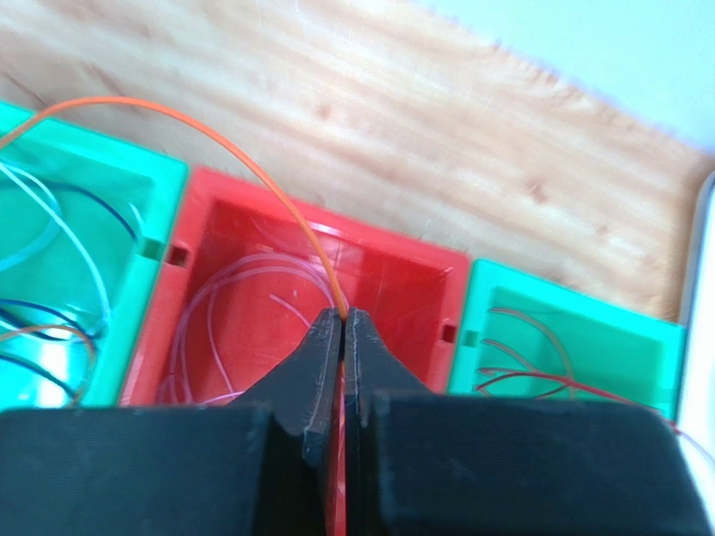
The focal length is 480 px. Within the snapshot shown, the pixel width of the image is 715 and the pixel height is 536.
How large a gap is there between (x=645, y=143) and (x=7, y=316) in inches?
16.25

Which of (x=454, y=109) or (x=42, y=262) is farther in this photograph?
(x=454, y=109)

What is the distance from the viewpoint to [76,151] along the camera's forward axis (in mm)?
163

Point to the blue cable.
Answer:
(94, 199)

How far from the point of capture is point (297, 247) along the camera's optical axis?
0.243 m

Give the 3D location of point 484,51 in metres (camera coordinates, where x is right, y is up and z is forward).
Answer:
(0.084, 0.143, 0.317)

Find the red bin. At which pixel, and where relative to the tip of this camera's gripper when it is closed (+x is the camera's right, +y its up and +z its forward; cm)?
[206, 213], offset (-4.9, 3.7, 2.4)

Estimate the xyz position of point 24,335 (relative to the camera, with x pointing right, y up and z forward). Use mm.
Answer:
(-155, -31, 216)

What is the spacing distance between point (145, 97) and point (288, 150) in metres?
0.079

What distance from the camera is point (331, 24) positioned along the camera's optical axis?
0.284 metres

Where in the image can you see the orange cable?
(127, 103)

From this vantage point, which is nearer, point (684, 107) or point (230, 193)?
point (230, 193)

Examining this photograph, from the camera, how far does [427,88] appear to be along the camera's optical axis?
301 millimetres

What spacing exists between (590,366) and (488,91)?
18.1 cm

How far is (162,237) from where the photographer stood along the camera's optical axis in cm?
16.9

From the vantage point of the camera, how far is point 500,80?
0.319m

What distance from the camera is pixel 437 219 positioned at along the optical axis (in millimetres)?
294

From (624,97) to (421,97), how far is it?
15.3 cm

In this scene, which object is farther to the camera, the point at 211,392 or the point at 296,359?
the point at 211,392

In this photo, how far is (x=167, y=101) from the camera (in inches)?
9.85
